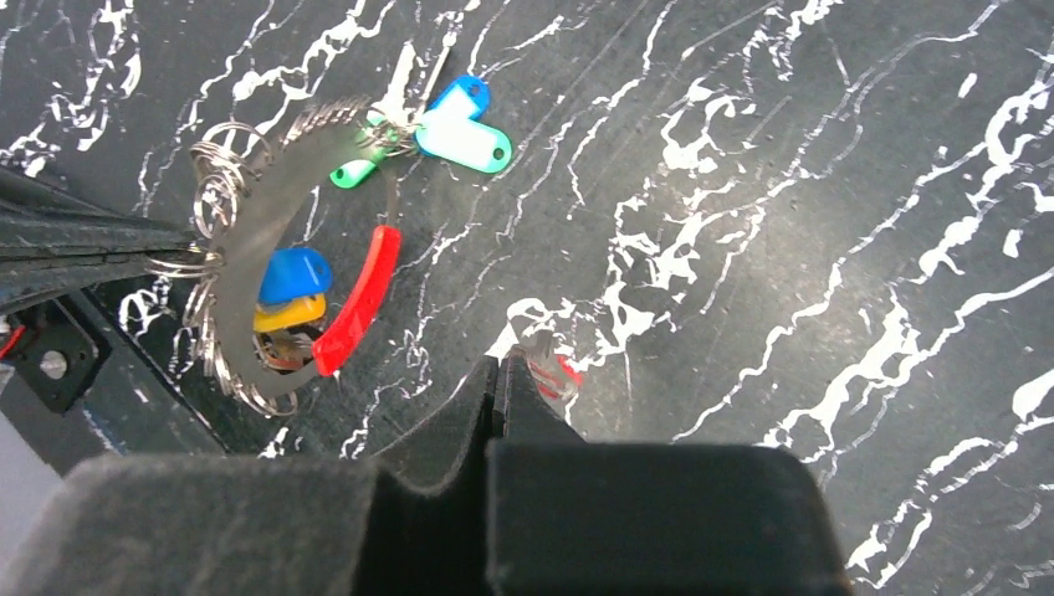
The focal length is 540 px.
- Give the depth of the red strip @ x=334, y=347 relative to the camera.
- 23.8 cm
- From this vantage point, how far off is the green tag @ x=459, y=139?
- 27.3 cm
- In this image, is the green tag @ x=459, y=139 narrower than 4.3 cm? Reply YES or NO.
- YES
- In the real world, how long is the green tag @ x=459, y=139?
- 4.9 cm
